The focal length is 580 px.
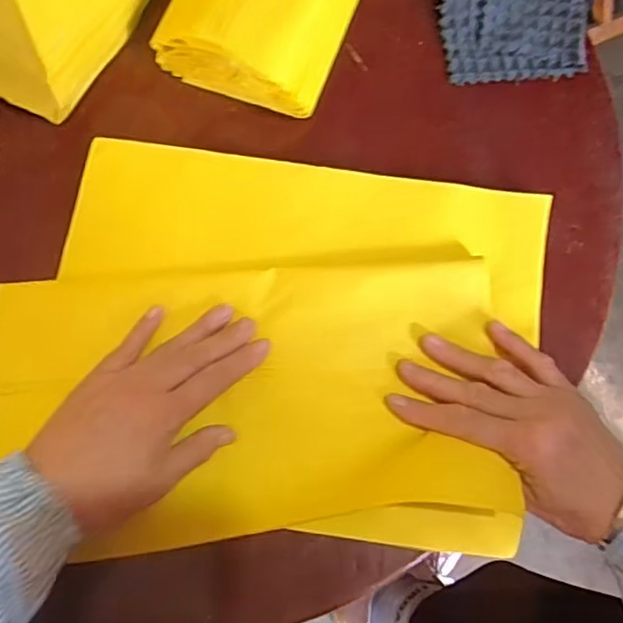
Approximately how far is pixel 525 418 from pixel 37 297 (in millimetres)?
345

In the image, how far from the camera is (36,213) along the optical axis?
439mm

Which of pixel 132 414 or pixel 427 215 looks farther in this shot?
pixel 427 215

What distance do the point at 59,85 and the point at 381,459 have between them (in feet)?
1.186

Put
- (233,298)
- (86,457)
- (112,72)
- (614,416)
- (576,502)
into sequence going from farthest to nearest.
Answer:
(614,416) → (112,72) → (233,298) → (576,502) → (86,457)

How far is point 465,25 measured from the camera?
0.506 meters

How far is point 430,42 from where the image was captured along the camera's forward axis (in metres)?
0.510

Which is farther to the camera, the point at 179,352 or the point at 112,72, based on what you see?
the point at 112,72

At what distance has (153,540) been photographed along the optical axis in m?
0.346

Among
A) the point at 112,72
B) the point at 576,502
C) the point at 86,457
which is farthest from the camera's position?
the point at 112,72

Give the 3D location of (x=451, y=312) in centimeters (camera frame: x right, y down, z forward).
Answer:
(10.2, 0.1, 43.1)

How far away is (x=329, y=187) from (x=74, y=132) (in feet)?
0.694

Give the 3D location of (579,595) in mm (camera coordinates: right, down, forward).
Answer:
(274, 292, 599)

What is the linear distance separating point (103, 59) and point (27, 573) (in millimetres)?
391

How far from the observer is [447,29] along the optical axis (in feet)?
1.672

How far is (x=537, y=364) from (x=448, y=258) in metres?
0.099

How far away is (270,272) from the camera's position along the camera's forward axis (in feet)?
1.407

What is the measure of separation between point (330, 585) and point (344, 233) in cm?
24.8

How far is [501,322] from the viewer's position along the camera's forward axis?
0.425 metres

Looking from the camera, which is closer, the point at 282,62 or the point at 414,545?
the point at 414,545

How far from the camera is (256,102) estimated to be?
46.9 cm

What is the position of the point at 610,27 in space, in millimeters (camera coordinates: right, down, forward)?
(544, -518, 1109)

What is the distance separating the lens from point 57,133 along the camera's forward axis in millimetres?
467
